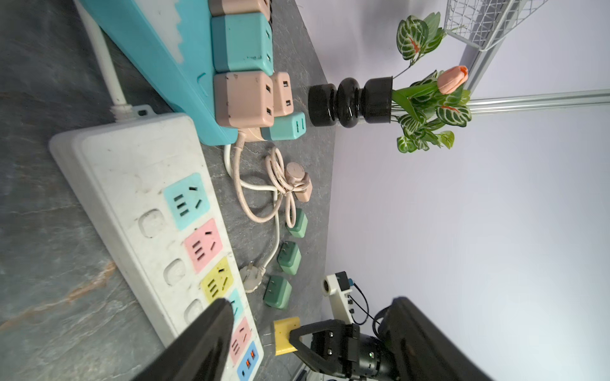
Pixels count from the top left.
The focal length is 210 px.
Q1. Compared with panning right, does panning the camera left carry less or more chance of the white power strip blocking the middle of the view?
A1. more

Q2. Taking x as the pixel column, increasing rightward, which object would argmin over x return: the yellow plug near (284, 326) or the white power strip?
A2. the white power strip

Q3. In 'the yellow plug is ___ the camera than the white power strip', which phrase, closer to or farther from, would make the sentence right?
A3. farther from

